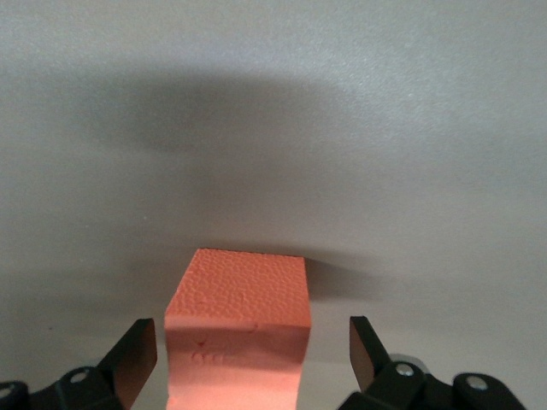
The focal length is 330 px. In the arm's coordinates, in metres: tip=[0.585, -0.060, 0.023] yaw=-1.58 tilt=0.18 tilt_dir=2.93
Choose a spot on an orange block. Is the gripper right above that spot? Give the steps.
Orange block: at (240, 330)
Spot straight below the gripper: (253, 326)
Offset right in the picture ≈ -0.002 m
Offset up in the picture ≈ 0.021 m
Picture right, in the arm's axes = (cos(yaw), sin(yaw)) = (cos(-1.58), sin(-1.58)) = (-0.009, -1.000)
Picture up, in the arm's axes = (-sin(yaw), cos(yaw)) = (1.000, -0.009)
Move = offset right · picture right + offset up · picture up = -0.002 · (-0.009, -1.000) + 0.021 · (1.000, -0.009) = (0.021, 0.002) m
Goal = tip + move = (0.585, -0.060) + (0.021, 0.002) = (0.606, -0.058) m
Length of the move = √(0.021² + 0.002²) = 0.021 m
Lined up (within 0.02 m)? 0.021 ≥ 0.02, so no
